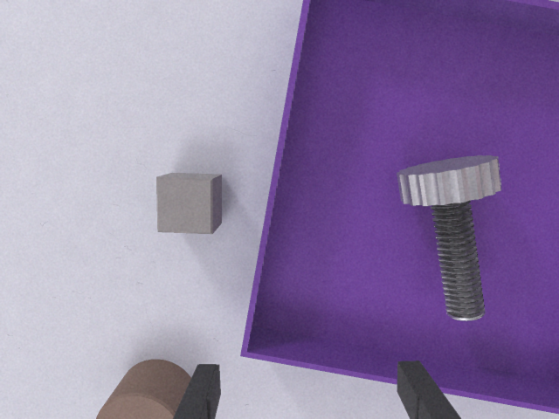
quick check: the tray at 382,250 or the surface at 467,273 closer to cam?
The surface at 467,273.
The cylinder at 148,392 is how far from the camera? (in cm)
22.0 cm.
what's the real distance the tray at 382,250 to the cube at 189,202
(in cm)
11.6 cm.
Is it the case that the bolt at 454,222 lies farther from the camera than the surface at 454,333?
No.
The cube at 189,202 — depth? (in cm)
20.5 cm.
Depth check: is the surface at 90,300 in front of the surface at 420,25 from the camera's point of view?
No.
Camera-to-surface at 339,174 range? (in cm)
22.6 cm.
